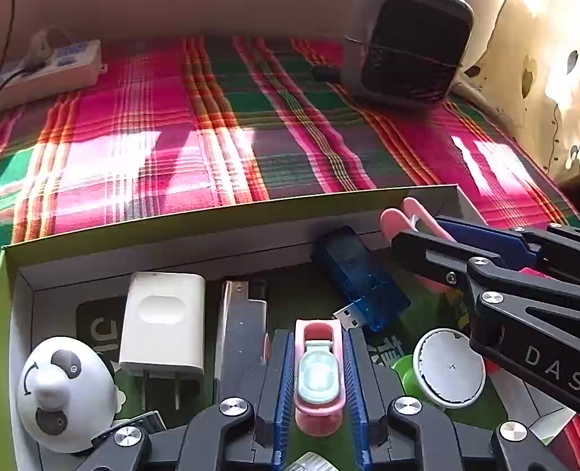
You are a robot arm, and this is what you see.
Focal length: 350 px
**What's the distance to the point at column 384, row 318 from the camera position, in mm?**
152

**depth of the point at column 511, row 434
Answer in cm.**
5.8

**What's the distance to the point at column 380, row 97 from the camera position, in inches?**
12.1

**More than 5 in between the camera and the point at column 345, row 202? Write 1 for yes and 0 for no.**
1

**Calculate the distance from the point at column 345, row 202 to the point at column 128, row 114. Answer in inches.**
7.5

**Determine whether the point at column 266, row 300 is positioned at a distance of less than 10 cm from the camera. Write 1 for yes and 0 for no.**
0

